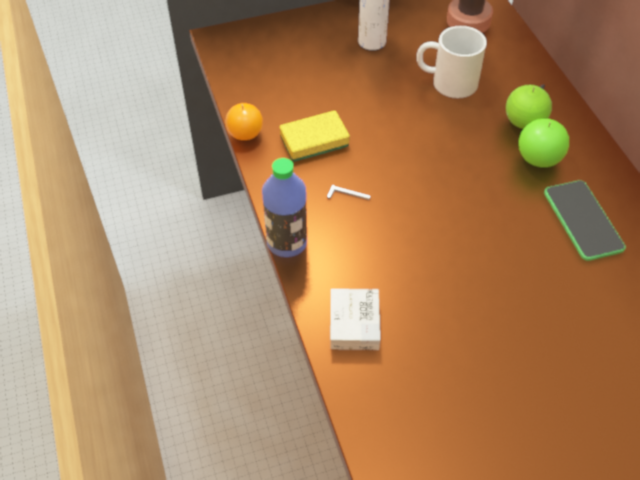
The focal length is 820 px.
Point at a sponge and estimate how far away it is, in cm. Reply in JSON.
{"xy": [314, 136], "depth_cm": 141.3}
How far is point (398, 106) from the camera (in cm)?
149.6
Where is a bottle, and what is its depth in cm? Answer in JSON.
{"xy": [285, 210], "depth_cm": 119.9}
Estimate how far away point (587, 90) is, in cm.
165.8
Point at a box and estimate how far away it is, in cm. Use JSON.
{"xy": [355, 319], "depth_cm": 118.7}
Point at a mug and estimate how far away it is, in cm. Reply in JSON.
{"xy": [453, 67], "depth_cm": 145.7}
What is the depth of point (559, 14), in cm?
168.7
